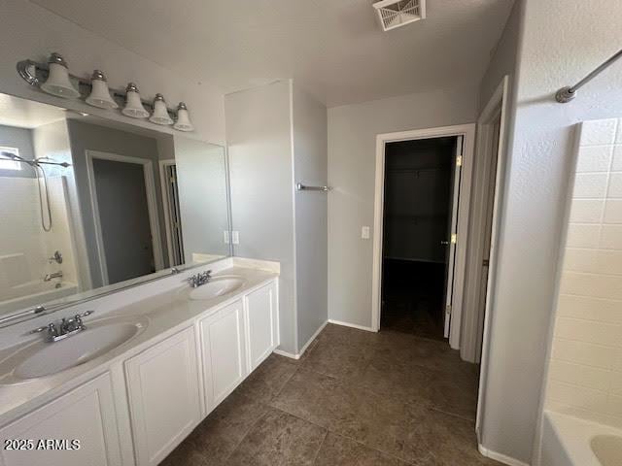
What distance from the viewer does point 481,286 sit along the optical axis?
84.2 inches

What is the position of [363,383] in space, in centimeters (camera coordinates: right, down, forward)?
(43, 124, 201)

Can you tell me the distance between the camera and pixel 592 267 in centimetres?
115

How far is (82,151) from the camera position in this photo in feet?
4.70

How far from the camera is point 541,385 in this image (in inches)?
50.9

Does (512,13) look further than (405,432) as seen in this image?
No

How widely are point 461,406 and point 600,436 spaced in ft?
2.43

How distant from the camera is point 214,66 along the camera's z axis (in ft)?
5.90

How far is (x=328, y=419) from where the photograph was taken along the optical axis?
1.68 metres

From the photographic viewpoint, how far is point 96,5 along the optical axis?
123 cm

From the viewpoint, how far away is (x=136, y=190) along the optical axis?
173 centimetres

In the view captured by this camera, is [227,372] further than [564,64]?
Yes

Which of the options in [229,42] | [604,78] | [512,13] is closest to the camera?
[604,78]

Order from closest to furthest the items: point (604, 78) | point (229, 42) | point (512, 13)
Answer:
1. point (604, 78)
2. point (512, 13)
3. point (229, 42)

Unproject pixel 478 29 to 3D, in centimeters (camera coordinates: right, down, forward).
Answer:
(96, -117, 141)

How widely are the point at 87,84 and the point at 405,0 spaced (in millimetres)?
1775

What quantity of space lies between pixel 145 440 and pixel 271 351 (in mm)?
1196

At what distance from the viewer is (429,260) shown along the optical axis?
18.1ft

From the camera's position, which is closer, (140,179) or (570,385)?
(570,385)

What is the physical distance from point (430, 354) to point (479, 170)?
174cm

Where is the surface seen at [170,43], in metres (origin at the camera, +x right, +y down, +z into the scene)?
(-0.88, -1.19, 1.53)

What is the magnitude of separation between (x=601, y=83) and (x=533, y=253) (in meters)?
0.79

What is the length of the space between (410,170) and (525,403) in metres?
4.67
